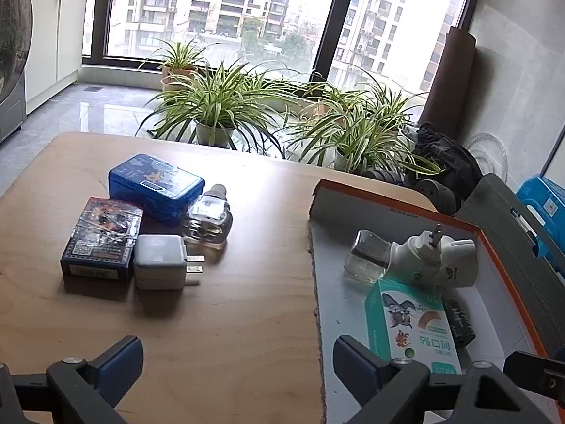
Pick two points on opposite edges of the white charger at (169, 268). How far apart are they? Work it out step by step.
Real span ≈ 4.4 cm
Edge pixels: (169, 235), (169, 289)
Apparent span = 289 − 235 = 54 px
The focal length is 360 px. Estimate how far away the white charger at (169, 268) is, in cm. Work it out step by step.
Distance from the camera = focal length × real span ÷ apparent span = 360 × 4.4 ÷ 54 = 29.3 cm
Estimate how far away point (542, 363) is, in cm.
12.6
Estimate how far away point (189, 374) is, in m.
0.236
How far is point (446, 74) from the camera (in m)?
1.350
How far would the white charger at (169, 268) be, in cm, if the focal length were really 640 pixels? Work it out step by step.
Distance from the camera = focal length × real span ÷ apparent span = 640 × 4.4 ÷ 54 = 52.1 cm
